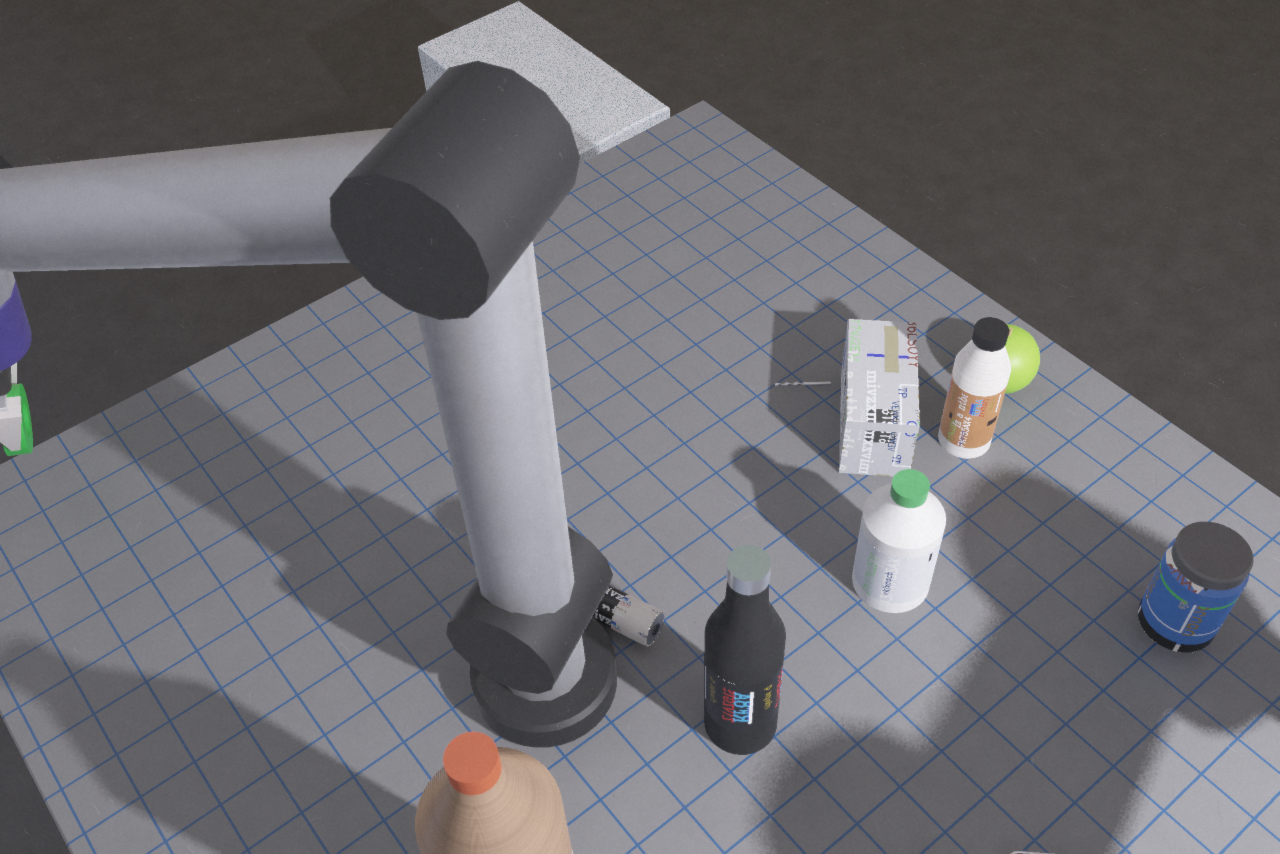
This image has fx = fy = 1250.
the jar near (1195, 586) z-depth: 0.99 m
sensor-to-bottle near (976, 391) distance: 1.13 m
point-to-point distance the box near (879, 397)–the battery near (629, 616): 0.31 m
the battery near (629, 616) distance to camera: 1.06 m
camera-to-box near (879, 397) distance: 1.15 m
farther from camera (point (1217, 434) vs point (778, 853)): point (1217, 434)
